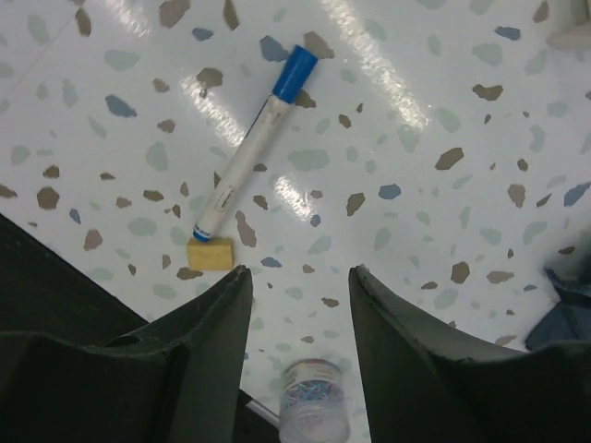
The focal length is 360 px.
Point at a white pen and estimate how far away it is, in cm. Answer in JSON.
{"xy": [300, 64], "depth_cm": 20.7}
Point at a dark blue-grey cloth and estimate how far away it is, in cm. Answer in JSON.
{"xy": [567, 322], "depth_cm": 30.9}
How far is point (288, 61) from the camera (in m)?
0.210
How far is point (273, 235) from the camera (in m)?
0.272
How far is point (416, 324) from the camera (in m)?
0.085
